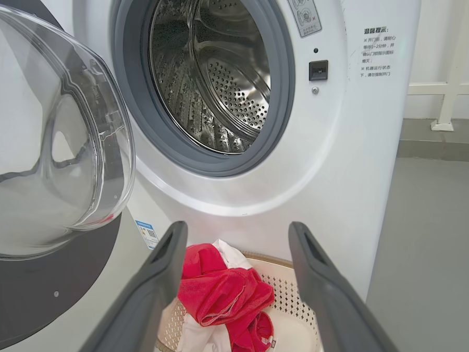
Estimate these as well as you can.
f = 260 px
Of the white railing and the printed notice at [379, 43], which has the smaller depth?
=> The printed notice
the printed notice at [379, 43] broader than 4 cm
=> No
